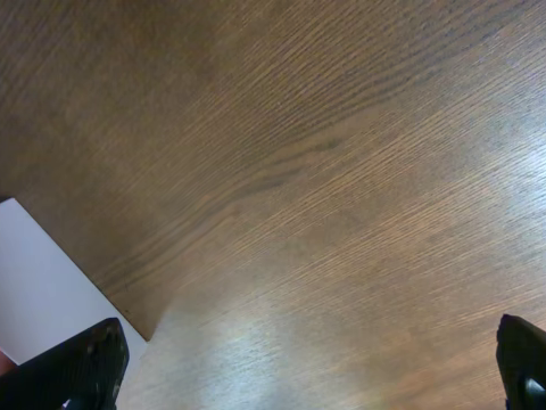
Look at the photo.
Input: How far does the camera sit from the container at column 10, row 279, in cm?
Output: Around 31 centimeters
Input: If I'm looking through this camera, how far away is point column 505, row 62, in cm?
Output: Around 21 centimeters
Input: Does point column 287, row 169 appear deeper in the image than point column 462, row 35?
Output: Yes
